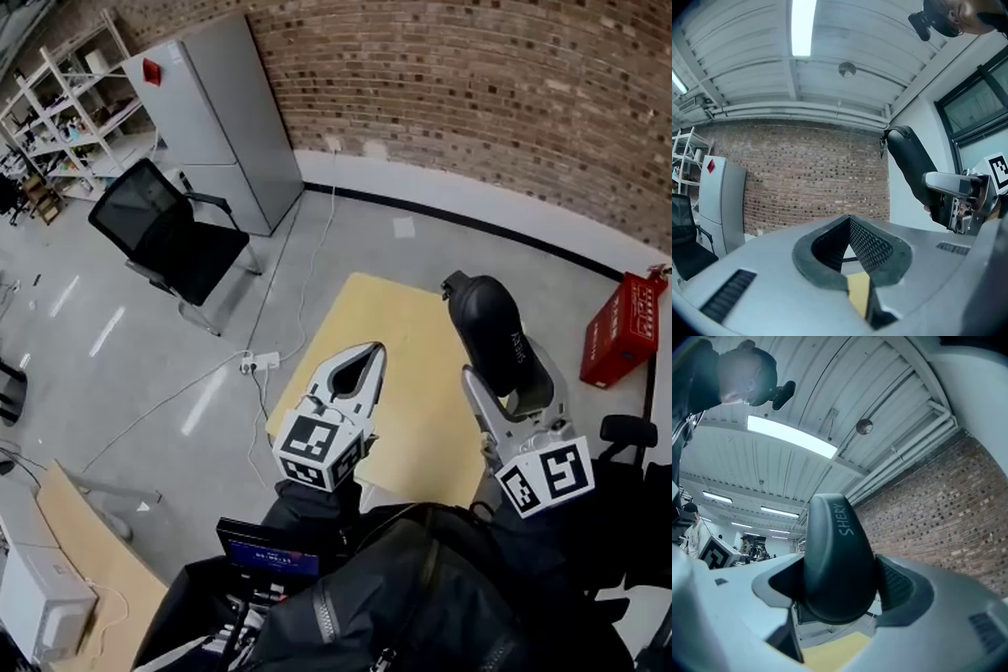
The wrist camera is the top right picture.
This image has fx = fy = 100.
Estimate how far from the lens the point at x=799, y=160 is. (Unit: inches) 63.1 in
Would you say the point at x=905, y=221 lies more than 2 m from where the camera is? no
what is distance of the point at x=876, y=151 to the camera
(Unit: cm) 190.6 cm
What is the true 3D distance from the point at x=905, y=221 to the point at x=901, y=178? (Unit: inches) 27.4 in
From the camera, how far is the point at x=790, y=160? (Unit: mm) 1576 mm
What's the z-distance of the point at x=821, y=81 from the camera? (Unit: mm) 1269 mm
